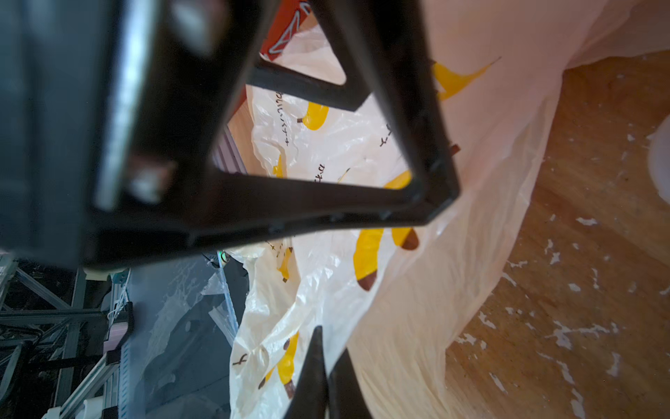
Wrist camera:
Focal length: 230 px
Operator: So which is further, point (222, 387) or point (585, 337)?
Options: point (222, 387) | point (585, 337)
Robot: point (222, 387)
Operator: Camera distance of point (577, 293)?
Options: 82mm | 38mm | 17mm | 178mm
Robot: 178mm
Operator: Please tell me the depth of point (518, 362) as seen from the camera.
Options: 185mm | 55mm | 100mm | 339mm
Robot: 185mm
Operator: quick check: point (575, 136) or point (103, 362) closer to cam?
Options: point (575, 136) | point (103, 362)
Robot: point (575, 136)
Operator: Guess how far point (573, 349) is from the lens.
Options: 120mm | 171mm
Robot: 171mm
